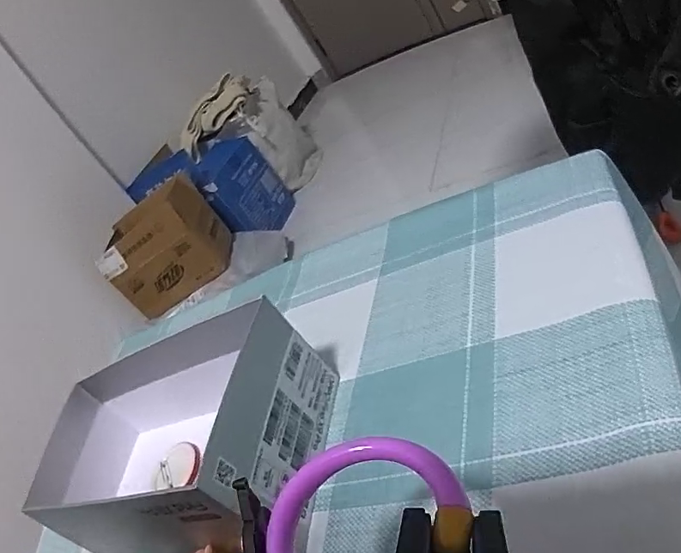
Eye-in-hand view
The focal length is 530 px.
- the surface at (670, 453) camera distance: 14.0 centimetres
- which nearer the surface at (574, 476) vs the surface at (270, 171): the surface at (574, 476)
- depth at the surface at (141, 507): 19.5 centimetres
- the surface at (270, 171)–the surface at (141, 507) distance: 142.0 centimetres
